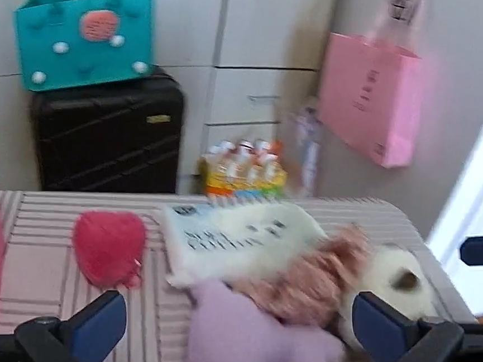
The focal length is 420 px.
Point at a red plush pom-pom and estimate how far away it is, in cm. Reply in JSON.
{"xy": [110, 240], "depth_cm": 29.0}
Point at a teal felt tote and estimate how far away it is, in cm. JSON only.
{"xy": [85, 31], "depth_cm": 74.9}
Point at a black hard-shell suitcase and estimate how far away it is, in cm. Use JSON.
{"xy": [113, 137], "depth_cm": 88.6}
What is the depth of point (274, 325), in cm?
25.5
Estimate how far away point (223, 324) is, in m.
0.25
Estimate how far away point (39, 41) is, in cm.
73.3
